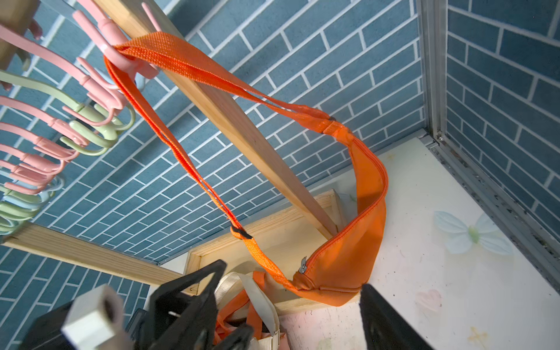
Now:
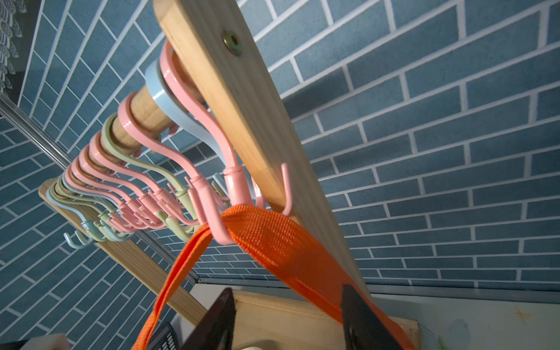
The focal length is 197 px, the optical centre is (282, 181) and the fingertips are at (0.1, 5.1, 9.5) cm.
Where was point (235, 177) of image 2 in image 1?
[108, 27]
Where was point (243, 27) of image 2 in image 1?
out of view
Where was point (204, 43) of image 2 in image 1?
out of view
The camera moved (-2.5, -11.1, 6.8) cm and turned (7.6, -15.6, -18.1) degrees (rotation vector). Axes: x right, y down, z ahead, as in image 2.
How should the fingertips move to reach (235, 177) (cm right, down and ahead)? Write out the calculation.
Match in image 1: (108, 27)
Lens distortion: small
With the camera's turn undone = (108, 27) rotated by (-7.6, 15.6, 18.1) degrees = (234, 54)
Parallax in y = 54 − 177 = -123 px
Pixels from centre = 54 − 181 = -127 px
Depth = (focal length × move down − pixels from centre × move ahead) ÷ parallax = (197 × (-11.1) − (-127) × 6.8) ÷ (-123) = (-2186.7 − (-863.6)) ÷ (-123) = -1323.1 ÷ (-123) = 10.8 cm
Right of the camera = (x − centre x) × depth ÷ focal length = (235 − 282) × 10.8 ÷ 197 = -2.6 cm
Down from the camera = (y − centre y) × depth ÷ focal length = (177 − 181) × 10.8 ÷ 197 = -0.2 cm
Offset = (right, down, depth) − fingertips = (-2.6, -0.2, 10.8) − (0.1, 5.1, 9.5) = (-2.7, -5.3, 1.3) cm
Is that point where the fingertips would close? no
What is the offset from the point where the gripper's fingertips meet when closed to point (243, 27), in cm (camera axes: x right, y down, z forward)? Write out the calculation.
Match in image 1: out of view, so can't triangulate
Depth by eye ≈ 11.4 cm
Right of the camera ≈ -2.3 cm
Down from the camera ≈ -8.3 cm
Offset = (right, down, depth) − fingertips = (-2.3, -8.3, 11.4) − (0.1, 5.1, 9.5) = (-2.4, -13.4, 1.9) cm
Is that point where the fingertips would close? no
